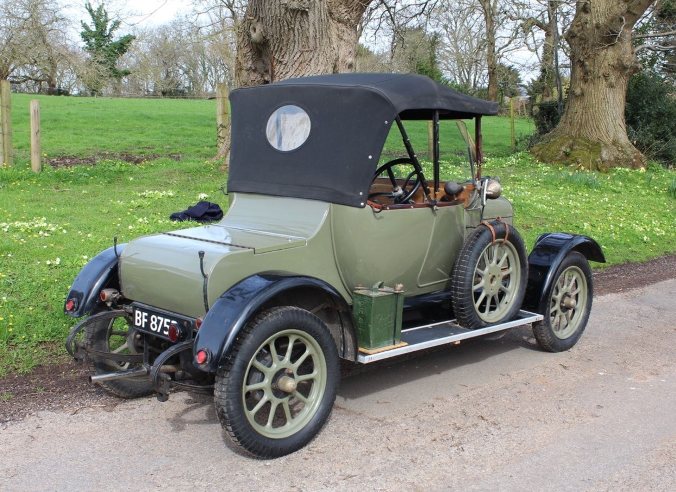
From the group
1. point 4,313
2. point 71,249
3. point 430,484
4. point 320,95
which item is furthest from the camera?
point 71,249

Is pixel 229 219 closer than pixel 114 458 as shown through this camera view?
No

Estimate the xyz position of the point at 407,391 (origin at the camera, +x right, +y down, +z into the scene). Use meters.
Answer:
(0.47, 0.99, 4.54)

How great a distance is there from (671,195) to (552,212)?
4.08m

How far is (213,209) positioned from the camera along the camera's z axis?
7.43m

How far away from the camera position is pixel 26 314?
17.3 feet

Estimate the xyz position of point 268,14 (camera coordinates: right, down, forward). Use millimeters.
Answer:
(-912, -3058, 8844)

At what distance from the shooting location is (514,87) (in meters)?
42.2

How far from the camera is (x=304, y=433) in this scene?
3672 mm

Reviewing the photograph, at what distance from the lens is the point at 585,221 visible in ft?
33.8

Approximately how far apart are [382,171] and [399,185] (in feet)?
0.59

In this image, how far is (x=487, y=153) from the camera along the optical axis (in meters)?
18.6

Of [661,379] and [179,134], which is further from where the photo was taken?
[179,134]

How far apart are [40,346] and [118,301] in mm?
1194

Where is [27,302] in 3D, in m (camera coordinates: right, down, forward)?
(-2.52, 0.46, 5.43)

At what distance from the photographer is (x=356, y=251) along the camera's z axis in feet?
13.8

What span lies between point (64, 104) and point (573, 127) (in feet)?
70.0

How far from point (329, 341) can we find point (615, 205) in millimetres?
9179

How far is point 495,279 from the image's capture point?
189 inches

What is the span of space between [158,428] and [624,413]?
2.85 m

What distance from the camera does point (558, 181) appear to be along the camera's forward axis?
42.9 feet

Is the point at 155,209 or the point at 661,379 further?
the point at 155,209

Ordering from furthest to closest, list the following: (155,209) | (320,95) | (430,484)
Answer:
1. (155,209)
2. (320,95)
3. (430,484)
